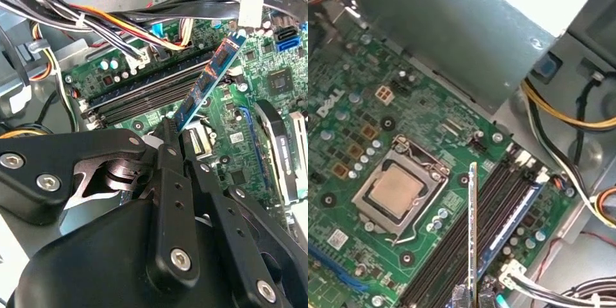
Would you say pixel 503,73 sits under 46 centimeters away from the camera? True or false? True.
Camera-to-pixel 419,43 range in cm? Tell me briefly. Its depth is about 25.5 centimeters.
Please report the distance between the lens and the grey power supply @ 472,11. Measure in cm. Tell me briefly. Approximately 16.7 centimeters.
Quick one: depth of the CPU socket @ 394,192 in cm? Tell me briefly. It's 26.3 centimeters away.
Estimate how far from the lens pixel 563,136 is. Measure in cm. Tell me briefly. It's roughly 29.8 centimeters from the lens.
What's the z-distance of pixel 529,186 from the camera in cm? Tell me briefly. Its depth is about 26.9 centimeters.
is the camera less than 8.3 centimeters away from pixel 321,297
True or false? False.
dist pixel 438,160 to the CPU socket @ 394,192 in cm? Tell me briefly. That's roughly 4.2 centimeters.
